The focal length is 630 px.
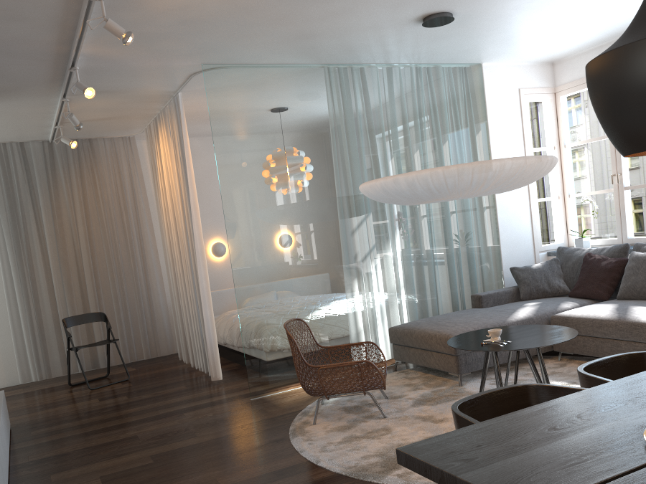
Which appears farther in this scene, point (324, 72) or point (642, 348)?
point (324, 72)

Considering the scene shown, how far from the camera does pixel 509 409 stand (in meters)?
2.30

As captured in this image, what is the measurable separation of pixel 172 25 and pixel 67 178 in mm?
3849

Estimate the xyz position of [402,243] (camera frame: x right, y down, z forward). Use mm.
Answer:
(750, 16, 6015)

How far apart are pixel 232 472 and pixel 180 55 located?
3118 millimetres

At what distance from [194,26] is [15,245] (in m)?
4.14

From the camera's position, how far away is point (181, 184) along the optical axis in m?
6.28

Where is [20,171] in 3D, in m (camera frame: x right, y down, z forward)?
(-3.43, -0.79, 7.33)

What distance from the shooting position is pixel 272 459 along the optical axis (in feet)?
12.4

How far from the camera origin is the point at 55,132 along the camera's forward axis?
7039mm

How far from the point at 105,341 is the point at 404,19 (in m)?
4.59

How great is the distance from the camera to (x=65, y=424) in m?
5.29

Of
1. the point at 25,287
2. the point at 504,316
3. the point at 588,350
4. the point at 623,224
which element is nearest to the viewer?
the point at 588,350

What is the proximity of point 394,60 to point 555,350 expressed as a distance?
2.95 m

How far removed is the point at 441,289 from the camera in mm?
6191

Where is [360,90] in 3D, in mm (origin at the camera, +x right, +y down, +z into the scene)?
(342, -1361, 5886)

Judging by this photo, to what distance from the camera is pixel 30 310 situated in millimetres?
7249

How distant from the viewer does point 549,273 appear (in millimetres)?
6061

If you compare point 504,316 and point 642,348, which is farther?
point 504,316

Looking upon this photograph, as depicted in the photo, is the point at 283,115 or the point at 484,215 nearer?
the point at 283,115

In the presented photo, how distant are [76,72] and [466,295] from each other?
13.1ft

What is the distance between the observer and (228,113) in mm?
5331

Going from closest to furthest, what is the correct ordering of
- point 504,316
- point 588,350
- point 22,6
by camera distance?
point 22,6 < point 588,350 < point 504,316
